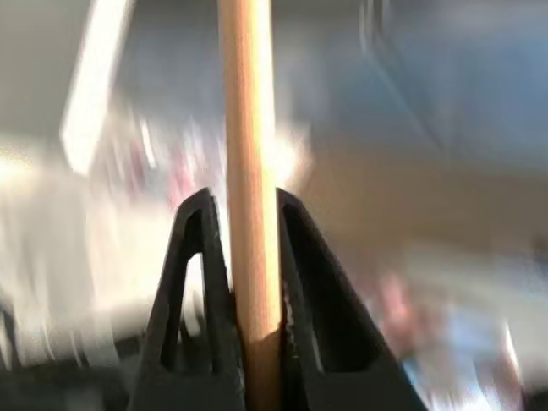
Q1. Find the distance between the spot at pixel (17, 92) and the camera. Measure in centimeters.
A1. 41.4 centimeters

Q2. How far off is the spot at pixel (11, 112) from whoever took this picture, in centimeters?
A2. 41.4 centimeters

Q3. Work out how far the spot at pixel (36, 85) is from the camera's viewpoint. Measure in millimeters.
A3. 404 millimeters

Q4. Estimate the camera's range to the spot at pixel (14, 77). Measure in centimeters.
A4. 41.8 centimeters

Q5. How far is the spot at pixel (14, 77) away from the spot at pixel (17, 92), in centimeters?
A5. 1.4 centimeters

